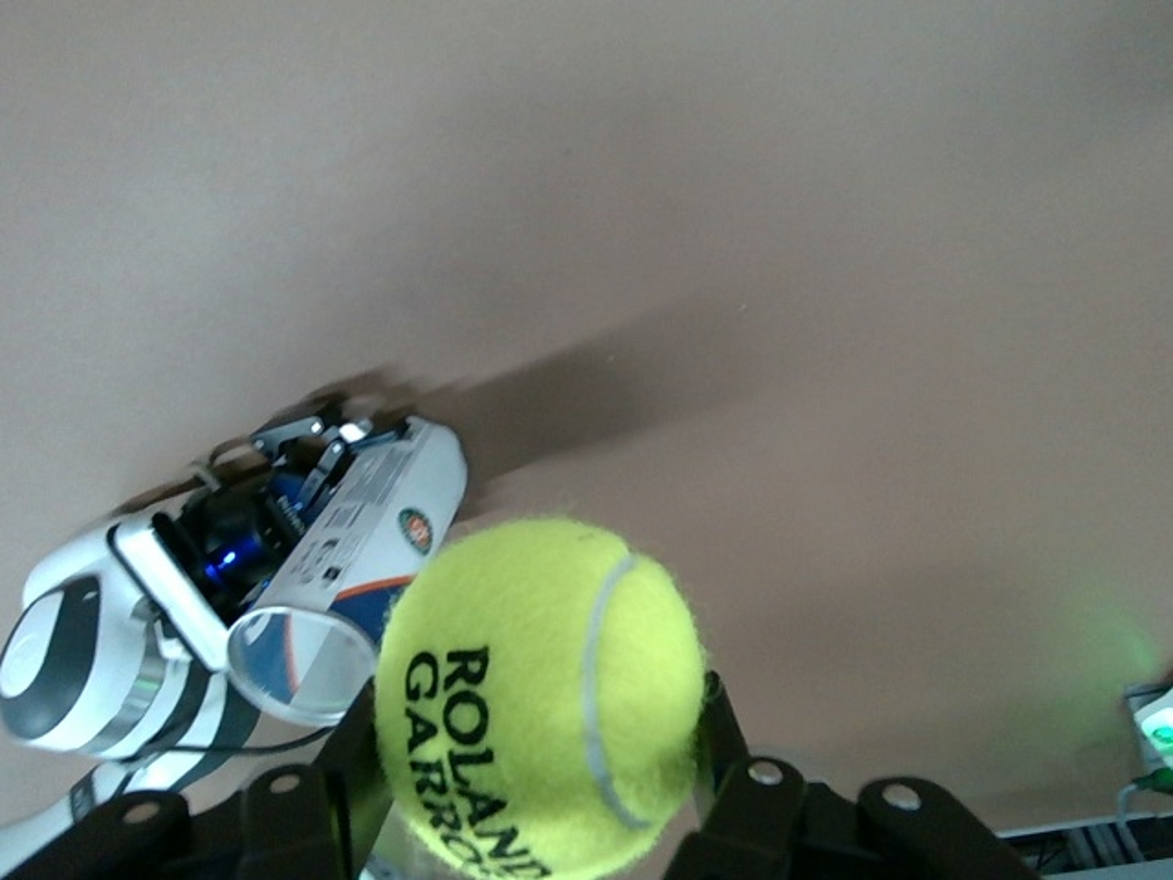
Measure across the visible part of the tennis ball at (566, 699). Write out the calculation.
Actual span ≈ 5.9 cm
Edge pixels: (376, 699), (701, 699)
Apparent span = 701 - 376 = 325 px
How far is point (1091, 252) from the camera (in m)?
0.39
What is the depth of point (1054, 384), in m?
0.44
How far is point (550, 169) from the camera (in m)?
0.40
